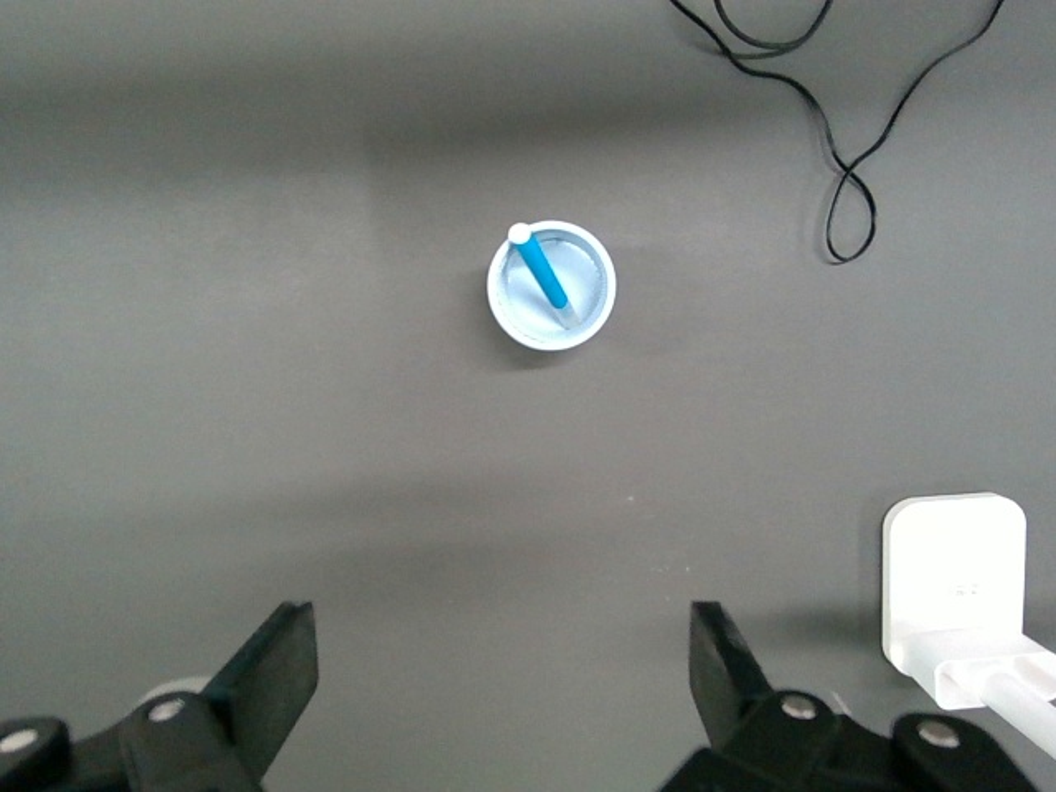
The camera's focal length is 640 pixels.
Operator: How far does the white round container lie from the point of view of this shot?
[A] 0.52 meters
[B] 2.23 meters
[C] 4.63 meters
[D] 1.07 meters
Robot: [A] 0.52 meters
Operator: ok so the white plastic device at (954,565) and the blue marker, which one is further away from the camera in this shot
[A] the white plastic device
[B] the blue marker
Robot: [A] the white plastic device
